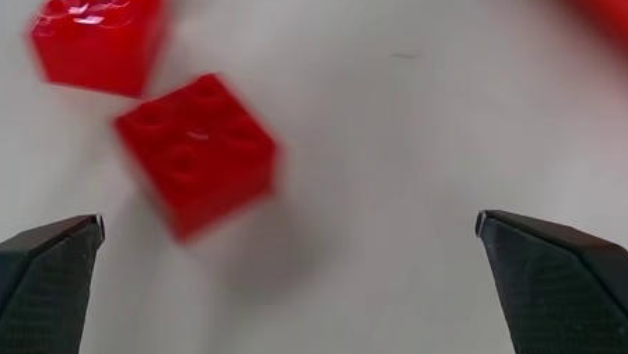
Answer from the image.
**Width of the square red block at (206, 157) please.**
3.3 cm

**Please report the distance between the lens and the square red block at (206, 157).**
14.0 cm

